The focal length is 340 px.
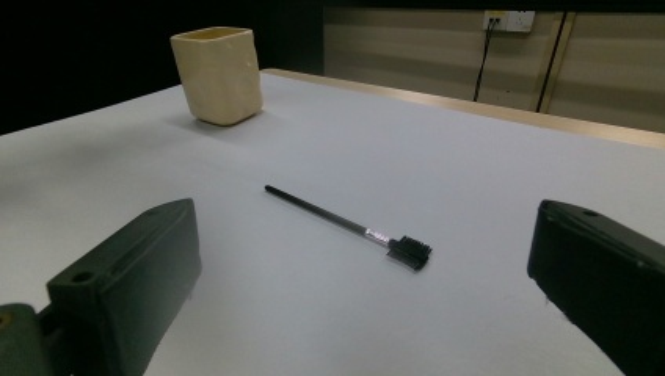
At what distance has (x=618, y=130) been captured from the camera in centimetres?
41.5

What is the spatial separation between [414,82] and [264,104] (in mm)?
1232

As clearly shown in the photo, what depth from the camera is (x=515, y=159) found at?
13.36 inches

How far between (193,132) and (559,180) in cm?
41.6

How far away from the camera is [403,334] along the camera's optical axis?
18.8 centimetres

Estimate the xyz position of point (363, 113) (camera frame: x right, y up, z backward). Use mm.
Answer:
(43, 100, -464)

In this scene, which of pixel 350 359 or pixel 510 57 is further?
pixel 510 57

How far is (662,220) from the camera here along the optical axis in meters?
0.252

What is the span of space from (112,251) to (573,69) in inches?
61.53

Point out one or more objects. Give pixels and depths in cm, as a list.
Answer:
- brow brush (348, 224): 26.8 cm

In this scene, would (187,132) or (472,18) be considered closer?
(187,132)

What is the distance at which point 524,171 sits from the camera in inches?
12.60

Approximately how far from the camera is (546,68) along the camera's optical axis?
1274 mm

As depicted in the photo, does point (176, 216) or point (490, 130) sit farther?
point (490, 130)

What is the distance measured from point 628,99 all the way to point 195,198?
1.497m

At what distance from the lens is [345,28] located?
65.33 inches

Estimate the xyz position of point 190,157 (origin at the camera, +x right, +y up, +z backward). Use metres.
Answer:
(-0.160, 0.034, -0.387)

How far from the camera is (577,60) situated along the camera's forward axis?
1.219 m
